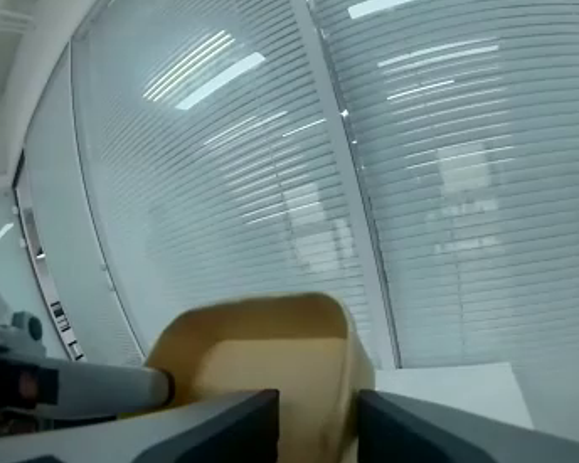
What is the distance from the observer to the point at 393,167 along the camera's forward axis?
17.80 inches

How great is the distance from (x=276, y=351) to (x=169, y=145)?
73.9 centimetres

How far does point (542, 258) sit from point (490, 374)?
0.809 ft

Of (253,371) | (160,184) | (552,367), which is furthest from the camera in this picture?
(160,184)

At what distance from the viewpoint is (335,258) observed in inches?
21.15

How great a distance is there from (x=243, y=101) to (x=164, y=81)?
315 mm

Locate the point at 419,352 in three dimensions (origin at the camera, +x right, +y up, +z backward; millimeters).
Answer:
(282, -260, -465)

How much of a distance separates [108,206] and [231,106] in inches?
26.37

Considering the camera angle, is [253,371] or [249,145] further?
[249,145]

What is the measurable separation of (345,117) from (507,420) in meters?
0.602

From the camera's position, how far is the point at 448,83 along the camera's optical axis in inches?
14.87

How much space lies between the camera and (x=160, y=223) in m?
0.780

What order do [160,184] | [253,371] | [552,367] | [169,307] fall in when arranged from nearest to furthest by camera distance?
[253,371]
[552,367]
[160,184]
[169,307]

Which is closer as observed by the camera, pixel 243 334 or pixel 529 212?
pixel 243 334

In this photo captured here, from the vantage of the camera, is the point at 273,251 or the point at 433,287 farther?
the point at 273,251

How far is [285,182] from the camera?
1.861ft

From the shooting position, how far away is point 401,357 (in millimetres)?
484

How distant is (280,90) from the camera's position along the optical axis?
1.756 ft

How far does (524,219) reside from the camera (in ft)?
1.124

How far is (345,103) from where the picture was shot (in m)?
0.474

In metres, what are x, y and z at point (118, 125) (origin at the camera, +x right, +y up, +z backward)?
(-0.601, 0.385, -0.816)

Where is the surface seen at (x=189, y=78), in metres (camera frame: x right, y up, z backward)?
(-0.275, 0.418, -0.645)

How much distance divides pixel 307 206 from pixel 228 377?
438 millimetres
